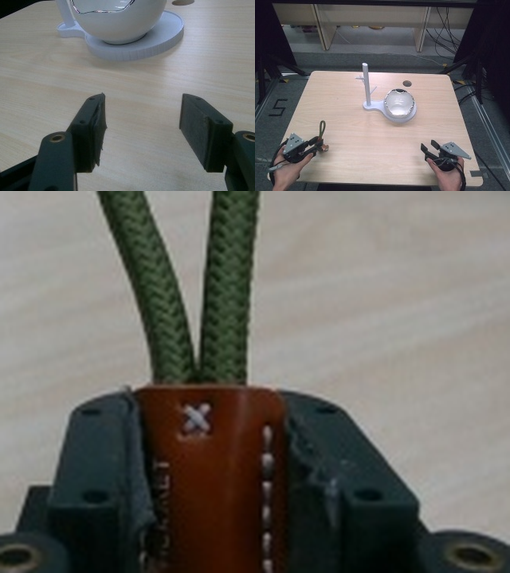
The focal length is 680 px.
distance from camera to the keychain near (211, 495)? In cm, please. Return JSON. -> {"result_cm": 9.0}
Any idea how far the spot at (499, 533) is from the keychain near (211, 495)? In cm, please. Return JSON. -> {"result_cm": 12.6}
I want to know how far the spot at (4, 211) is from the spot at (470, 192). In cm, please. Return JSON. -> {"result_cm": 21.4}
